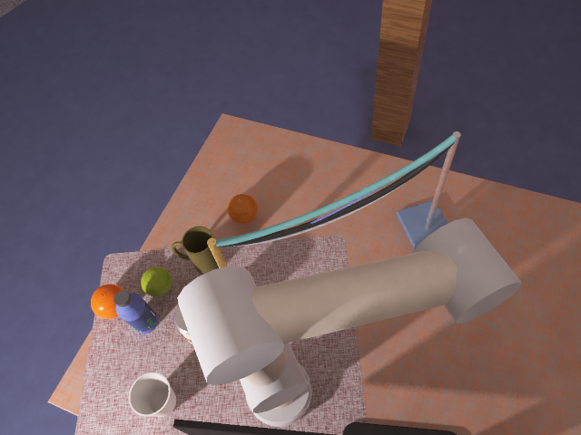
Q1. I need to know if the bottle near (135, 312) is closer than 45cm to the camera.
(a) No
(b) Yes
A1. a

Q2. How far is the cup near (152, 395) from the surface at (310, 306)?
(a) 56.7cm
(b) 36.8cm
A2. a

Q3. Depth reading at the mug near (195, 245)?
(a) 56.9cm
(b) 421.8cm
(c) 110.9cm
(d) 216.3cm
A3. c

